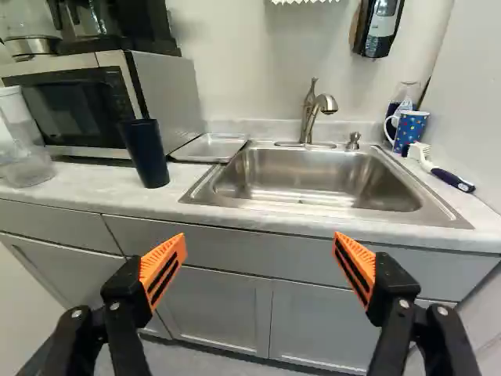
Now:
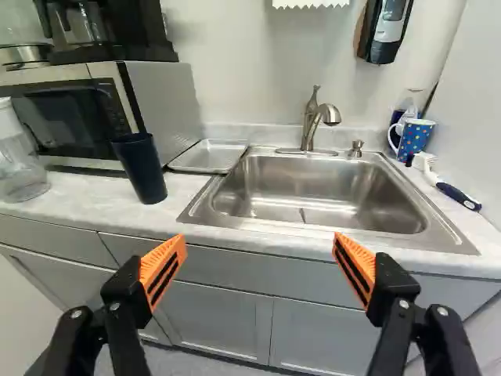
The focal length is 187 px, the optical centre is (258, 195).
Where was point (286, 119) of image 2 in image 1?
[285, 114]
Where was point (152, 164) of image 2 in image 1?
[155, 147]
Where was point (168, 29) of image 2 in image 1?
[172, 27]
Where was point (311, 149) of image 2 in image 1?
[309, 141]
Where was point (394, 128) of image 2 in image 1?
[389, 120]
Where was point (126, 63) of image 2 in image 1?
[133, 52]
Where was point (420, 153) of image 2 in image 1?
[416, 143]
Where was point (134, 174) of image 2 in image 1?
[138, 156]
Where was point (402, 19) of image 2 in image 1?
[395, 14]
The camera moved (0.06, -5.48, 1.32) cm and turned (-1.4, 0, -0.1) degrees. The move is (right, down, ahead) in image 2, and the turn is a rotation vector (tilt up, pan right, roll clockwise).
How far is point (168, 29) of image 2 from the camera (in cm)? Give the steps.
Match in image 1: (172, 27)
Lens distortion: small
With the camera's turn undone = (172, 27) rotated by (1.4, 0, 0.1) degrees = (170, 18)
Disparity in y = 18 - 29 = -11 px
Pixels from centre = 18 - 195 = -177 px
Depth = (focal length × move down - pixels from centre × move ahead) / disparity = (187 × (-5.48) - (-177) × 1.32) / (-11) = (-1024.76 - (-233.64)) / (-11) = -791.12 / (-11) = 71.9 cm
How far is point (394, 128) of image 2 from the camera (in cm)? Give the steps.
Match in image 1: (389, 120)
Lens distortion: small
With the camera's turn undone = (389, 120) rotated by (1.4, 0, 0.1) degrees = (390, 115)
Disparity in y = 115 - 128 = -13 px
Pixels from centre = 115 - 195 = -80 px
Depth = (focal length × move down - pixels from centre × move ahead) / disparity = (187 × (-5.48) - (-80) × 1.32) / (-13) = (-1024.76 - (-105.6)) / (-13) = -919.16 / (-13) = 70.7 cm
